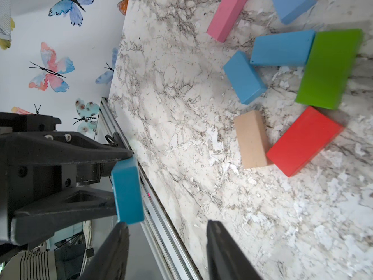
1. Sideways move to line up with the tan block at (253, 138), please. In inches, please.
Something like 4.0 inches right.
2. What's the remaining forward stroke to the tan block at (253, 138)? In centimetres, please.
12.4 centimetres.
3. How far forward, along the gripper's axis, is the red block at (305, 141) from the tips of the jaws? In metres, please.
0.087 metres along the approach axis.
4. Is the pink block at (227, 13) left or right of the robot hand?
Should be right.
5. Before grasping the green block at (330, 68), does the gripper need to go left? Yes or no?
No.
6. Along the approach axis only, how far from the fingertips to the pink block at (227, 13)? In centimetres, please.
Around 22.3 centimetres forward.
